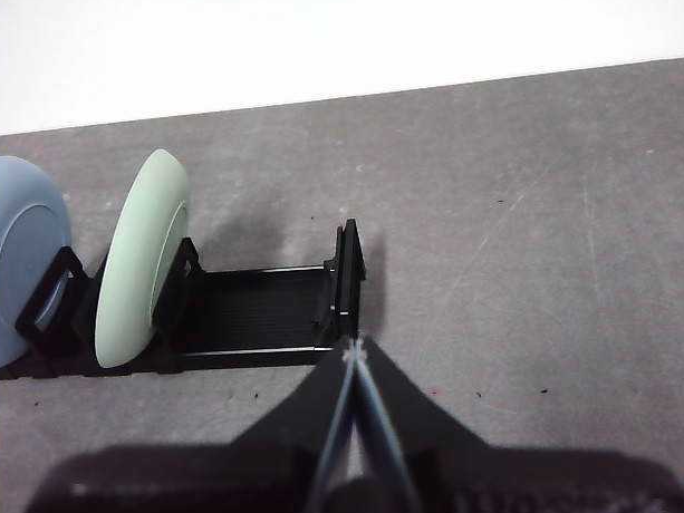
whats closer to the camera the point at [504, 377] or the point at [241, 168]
point at [504, 377]
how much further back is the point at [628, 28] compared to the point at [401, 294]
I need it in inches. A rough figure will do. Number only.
8
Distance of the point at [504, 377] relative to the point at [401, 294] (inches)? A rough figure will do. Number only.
5
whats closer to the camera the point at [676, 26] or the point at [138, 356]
point at [138, 356]
